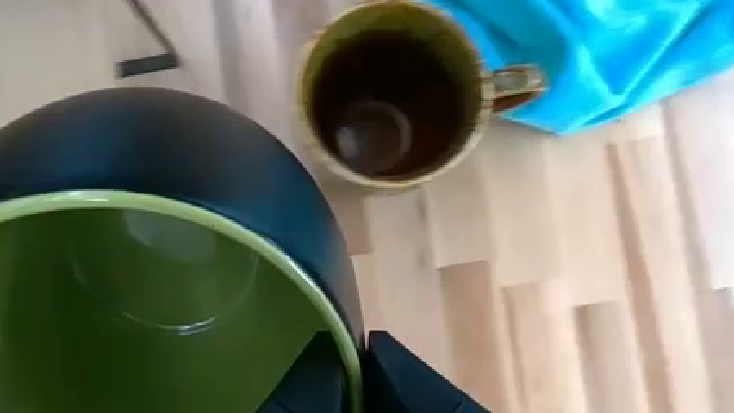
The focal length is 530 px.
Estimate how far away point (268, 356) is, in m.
0.15
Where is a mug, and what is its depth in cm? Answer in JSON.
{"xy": [398, 98], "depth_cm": 36.8}
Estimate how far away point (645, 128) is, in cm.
38.4
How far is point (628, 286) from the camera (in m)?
0.39
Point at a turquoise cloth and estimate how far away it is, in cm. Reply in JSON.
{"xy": [630, 33], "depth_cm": 35.1}
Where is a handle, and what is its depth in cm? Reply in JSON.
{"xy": [517, 79], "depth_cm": 29.2}
